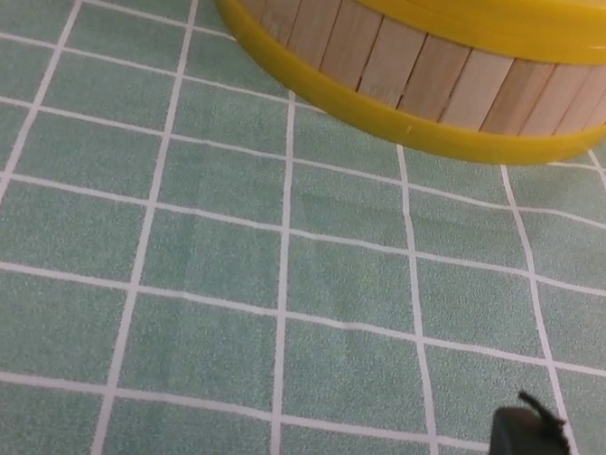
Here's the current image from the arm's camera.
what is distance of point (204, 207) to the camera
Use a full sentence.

The picture puts point (204, 207) at a depth of 28.2cm.

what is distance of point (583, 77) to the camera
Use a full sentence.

The picture puts point (583, 77) at a depth of 33.4cm.

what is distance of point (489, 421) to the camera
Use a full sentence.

The picture puts point (489, 421) at a depth of 24.9cm.

